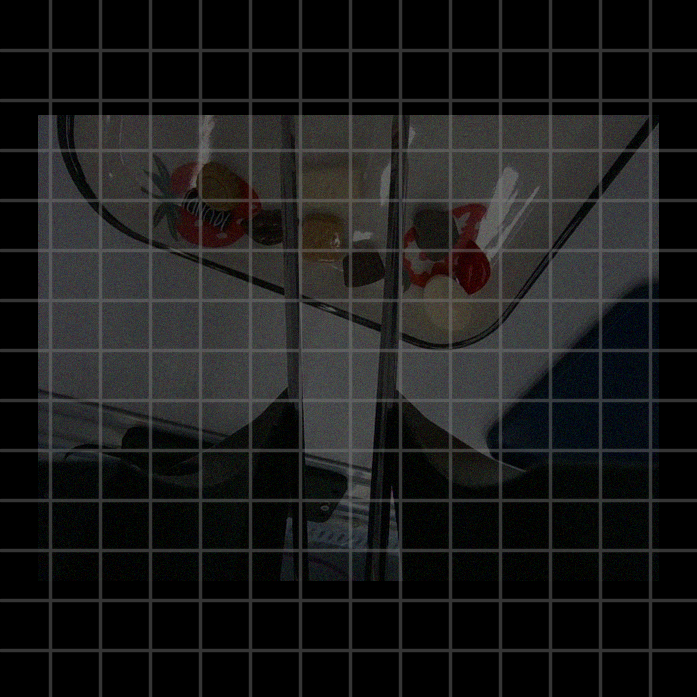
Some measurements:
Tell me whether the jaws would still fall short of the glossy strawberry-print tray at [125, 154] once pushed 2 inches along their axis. Yes
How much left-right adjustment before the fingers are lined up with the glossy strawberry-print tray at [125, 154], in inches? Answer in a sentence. Relative to the jaws, the side-to-side position of the glossy strawberry-print tray at [125, 154] is 4 inches to the left.
